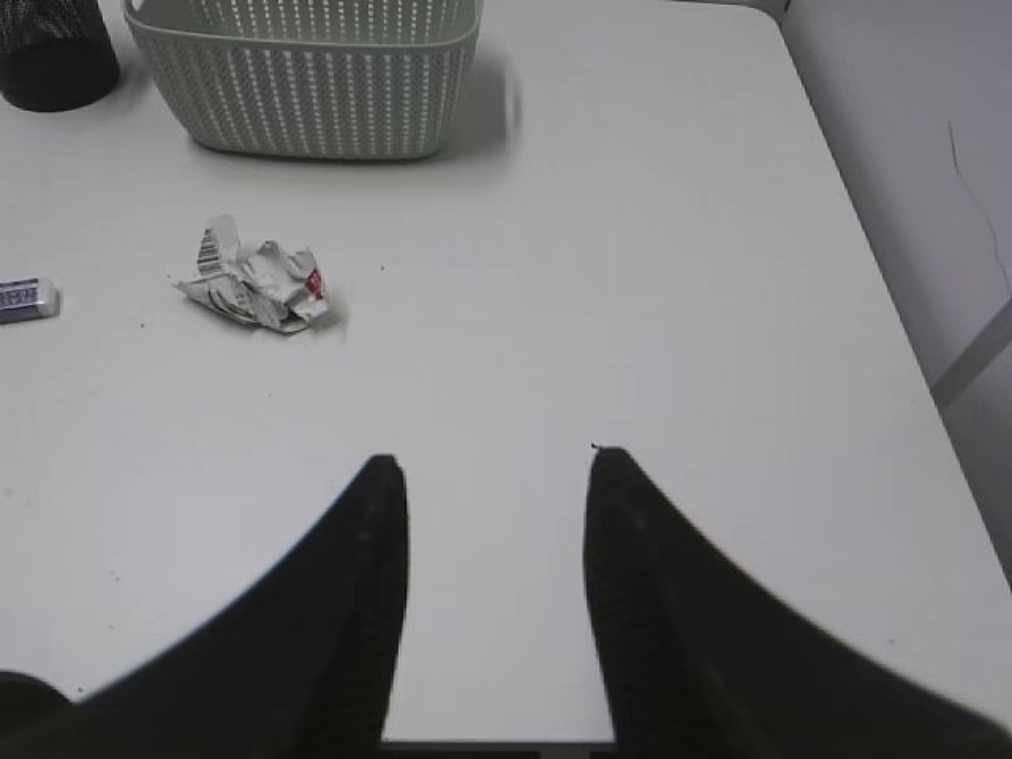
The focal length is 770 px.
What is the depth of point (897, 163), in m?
0.529
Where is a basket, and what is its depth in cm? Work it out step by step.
Position in the image: (302, 95)
Opposite edges: (155, 80), (467, 80)
Span in pixels = 467 - 155 = 312 px
Physical span ≈ 18.3 cm
Depth = focal length · physical span / span in pixels = 770 · 18.3 / 312 = 45.2 cm
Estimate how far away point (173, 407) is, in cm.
38.4
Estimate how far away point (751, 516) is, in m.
0.371
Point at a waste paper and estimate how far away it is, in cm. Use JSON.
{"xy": [255, 283], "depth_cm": 41.1}
